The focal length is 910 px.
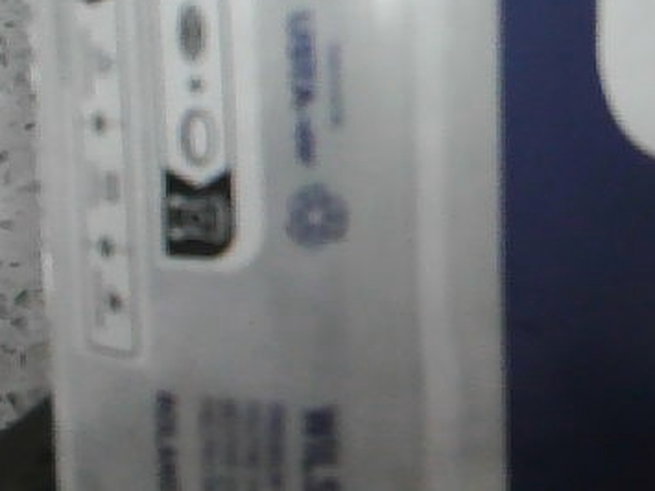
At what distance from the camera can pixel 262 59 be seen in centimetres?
6.4

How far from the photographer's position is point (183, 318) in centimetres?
7.0

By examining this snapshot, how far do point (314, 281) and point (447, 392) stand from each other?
0.042 feet

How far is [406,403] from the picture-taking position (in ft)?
0.22

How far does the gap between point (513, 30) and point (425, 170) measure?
12 millimetres

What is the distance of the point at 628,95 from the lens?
6.9cm

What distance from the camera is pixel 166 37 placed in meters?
0.07

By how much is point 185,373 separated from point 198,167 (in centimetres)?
1.6

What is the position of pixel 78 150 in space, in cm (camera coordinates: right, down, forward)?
(-2.0, -0.8, 7.4)

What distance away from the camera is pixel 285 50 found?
0.210 ft

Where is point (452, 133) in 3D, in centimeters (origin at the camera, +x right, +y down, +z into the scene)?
(0.9, -0.8, 6.5)

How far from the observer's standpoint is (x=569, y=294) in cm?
6.9

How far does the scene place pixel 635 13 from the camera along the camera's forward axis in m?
0.07

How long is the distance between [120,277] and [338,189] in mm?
19
